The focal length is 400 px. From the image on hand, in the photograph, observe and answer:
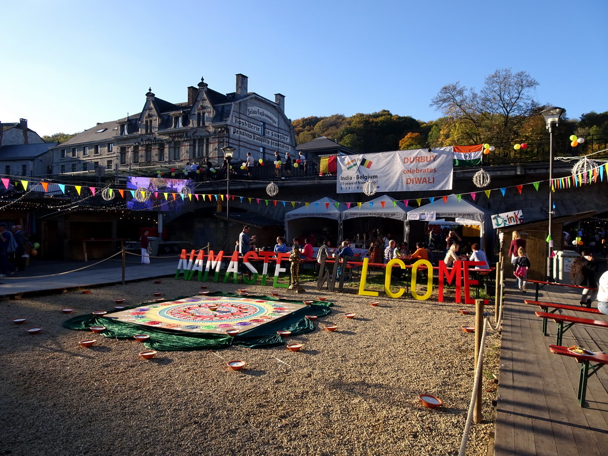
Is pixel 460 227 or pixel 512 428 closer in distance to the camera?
pixel 512 428

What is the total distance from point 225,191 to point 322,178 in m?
6.52

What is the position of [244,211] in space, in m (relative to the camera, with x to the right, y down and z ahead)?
(-3.70, -1.06, 24.95)

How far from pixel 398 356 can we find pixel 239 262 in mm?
8675

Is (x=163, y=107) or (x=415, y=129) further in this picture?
(x=415, y=129)

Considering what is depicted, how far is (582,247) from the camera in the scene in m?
19.9

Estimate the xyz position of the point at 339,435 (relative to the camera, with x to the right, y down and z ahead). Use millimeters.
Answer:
(315, 1848, 3545)

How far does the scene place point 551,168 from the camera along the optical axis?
10391mm

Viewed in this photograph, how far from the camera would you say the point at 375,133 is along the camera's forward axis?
5006 centimetres

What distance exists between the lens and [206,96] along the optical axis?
32188 mm

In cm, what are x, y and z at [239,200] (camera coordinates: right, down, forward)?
(-390, -163, 2406)

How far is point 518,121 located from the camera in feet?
89.9

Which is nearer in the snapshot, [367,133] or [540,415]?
[540,415]

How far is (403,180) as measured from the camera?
58.1 ft

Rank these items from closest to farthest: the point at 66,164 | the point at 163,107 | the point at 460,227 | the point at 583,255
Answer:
the point at 583,255, the point at 460,227, the point at 163,107, the point at 66,164

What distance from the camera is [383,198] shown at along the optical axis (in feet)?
55.2

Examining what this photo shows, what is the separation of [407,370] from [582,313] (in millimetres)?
5323

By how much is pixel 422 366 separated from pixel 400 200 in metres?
14.3

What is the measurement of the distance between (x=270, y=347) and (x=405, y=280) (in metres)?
7.85

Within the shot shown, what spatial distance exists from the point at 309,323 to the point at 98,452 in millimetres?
4533

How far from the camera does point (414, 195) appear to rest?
1909cm

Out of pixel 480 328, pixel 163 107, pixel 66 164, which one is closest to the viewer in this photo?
pixel 480 328

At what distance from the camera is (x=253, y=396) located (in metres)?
4.32
